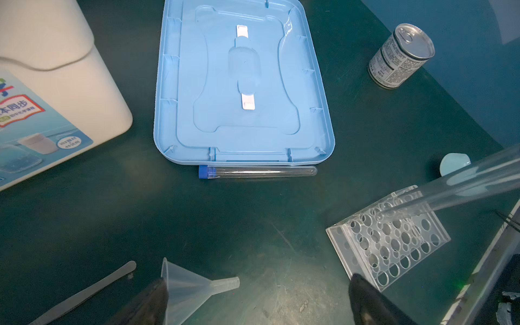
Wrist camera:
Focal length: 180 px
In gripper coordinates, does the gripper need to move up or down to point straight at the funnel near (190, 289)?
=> down
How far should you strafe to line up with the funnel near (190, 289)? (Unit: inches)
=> left by 2.6 inches
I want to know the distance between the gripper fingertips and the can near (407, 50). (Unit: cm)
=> approximately 39.5 centimeters
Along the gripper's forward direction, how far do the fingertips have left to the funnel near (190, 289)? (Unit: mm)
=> approximately 62 millimeters
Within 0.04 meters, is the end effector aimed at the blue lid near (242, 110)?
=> no
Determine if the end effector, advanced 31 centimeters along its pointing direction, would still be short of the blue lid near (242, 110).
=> no
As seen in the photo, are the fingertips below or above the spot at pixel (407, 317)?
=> above
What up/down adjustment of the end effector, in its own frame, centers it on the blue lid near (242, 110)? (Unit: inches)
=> up by 2.1 inches
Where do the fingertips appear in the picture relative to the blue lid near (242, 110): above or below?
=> below
